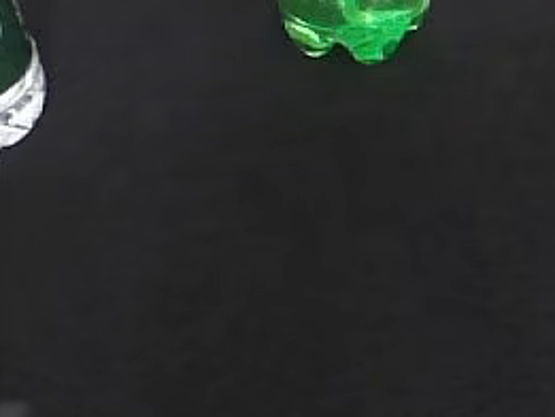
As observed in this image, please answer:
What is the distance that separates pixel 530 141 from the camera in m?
0.265

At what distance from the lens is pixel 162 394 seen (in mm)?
228

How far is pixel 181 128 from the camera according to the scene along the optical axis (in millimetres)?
278

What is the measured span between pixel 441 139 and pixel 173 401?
0.097 meters

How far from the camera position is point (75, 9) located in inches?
12.29

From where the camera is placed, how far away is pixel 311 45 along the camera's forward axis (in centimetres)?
28.7

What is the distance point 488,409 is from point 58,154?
0.425ft

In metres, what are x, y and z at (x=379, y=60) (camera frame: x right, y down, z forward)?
(0.028, -0.040, 0.287)

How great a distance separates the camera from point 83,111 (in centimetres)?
28.5

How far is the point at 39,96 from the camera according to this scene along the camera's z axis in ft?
0.917

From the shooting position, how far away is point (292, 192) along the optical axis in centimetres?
26.1

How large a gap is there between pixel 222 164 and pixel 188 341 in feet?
0.174

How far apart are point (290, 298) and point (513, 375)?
54mm

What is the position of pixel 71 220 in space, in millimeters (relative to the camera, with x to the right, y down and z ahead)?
(-51, 3, 261)

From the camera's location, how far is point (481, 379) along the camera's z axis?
22.3 centimetres

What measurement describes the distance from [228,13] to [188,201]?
0.070 meters

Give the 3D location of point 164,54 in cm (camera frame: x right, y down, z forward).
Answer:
(-3.1, -4.3, 29.7)

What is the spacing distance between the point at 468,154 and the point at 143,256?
3.37 inches
